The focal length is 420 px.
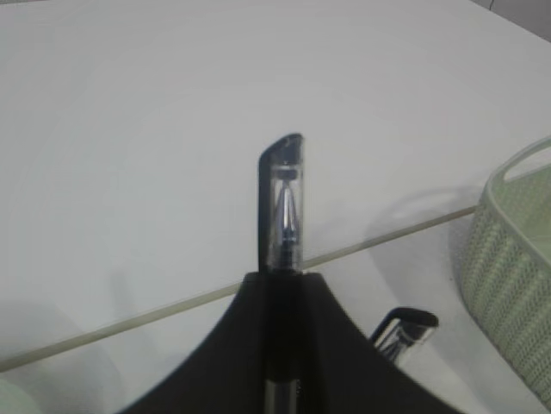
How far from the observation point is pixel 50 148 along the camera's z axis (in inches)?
14.94

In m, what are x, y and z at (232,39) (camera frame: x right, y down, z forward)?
(-0.058, -0.204, 0.564)

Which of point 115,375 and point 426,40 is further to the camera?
point 426,40

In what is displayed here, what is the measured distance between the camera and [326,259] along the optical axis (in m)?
0.315

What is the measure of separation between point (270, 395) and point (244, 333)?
0.130 feet

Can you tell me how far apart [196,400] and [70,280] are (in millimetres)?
256

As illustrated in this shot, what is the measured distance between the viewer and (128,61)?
50.2 centimetres

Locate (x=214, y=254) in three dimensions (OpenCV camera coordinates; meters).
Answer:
(-0.045, 0.045, 0.309)

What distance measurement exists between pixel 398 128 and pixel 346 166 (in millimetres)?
91

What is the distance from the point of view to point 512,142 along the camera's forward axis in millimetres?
440

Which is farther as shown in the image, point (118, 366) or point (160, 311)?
point (160, 311)

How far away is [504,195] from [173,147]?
273 mm

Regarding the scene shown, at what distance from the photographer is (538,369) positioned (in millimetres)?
238

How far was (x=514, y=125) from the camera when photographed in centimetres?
46.4

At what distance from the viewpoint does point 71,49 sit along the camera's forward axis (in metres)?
0.513

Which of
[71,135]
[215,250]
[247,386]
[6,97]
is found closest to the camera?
[247,386]

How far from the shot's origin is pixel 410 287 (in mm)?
302

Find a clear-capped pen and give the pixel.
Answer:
[283,203]
